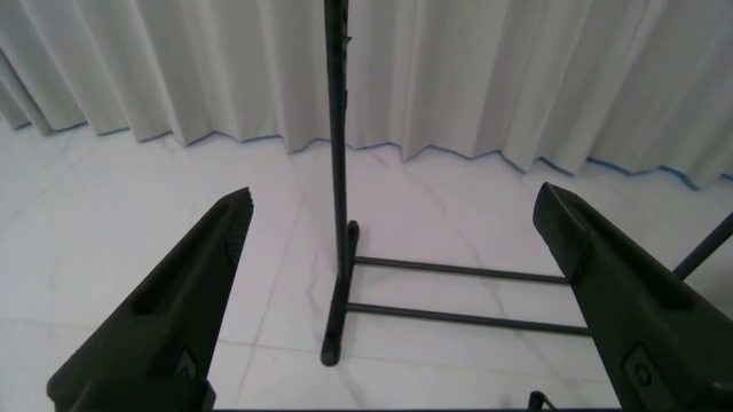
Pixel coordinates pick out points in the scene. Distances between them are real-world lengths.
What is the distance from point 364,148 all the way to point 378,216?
13.62 inches

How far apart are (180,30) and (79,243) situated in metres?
0.690

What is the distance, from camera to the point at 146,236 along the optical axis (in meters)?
1.032

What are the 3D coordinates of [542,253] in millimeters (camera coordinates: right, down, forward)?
(494, 127, 1030)

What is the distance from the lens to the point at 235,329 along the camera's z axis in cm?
84.1

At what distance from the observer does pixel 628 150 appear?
1.259 m

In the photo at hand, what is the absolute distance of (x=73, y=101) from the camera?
132.7 cm

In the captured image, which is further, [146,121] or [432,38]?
[146,121]

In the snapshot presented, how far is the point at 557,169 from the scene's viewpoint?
51.79 inches

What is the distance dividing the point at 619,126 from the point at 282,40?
3.658 ft

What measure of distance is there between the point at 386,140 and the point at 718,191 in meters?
1.160

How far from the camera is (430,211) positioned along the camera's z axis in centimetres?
114.3

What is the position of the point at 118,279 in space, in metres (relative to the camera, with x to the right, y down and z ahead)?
(-0.620, 0.181, 0.928)

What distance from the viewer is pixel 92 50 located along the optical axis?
1.189 metres

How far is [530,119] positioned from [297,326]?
947 millimetres

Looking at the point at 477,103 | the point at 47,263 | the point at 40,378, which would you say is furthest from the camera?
the point at 477,103

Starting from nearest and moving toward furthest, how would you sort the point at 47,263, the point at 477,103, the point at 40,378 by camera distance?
the point at 40,378
the point at 47,263
the point at 477,103

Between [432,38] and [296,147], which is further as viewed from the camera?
[296,147]

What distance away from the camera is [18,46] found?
118.8 centimetres

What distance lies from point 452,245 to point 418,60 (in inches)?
21.66

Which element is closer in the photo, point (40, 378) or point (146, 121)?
point (40, 378)

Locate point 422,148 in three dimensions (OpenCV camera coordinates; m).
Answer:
(0.204, -0.212, 1.318)

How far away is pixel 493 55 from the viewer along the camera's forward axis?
3.515 ft
